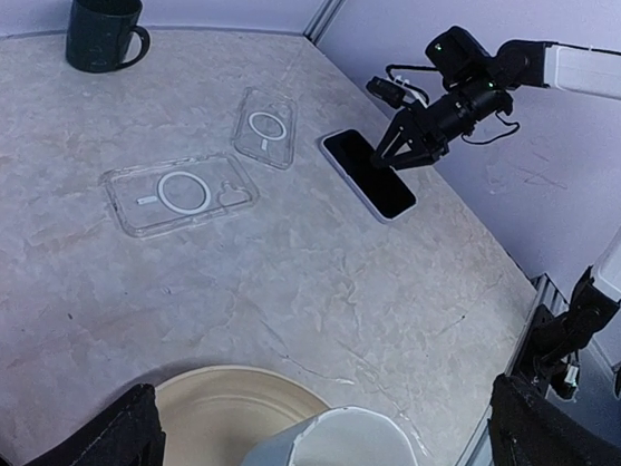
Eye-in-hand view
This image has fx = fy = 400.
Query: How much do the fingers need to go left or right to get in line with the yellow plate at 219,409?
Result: 2.9 in left or so.
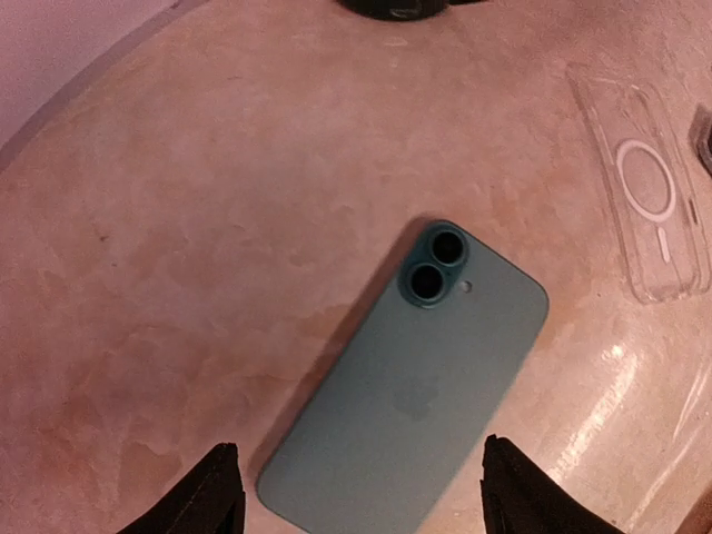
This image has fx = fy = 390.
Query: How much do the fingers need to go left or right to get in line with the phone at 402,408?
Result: 0.7 in right or so.
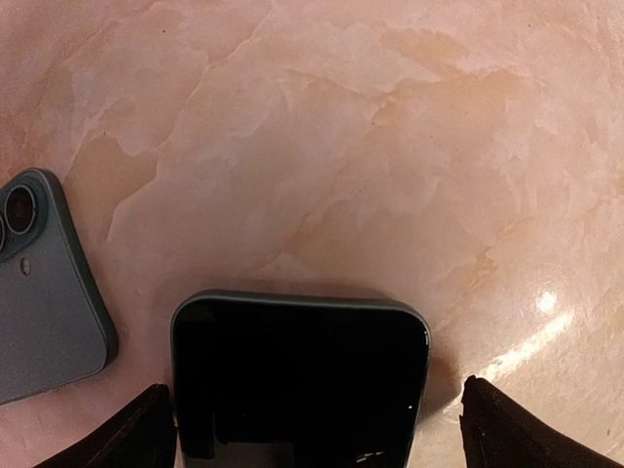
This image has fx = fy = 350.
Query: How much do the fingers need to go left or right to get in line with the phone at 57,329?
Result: 3.3 in left or so.
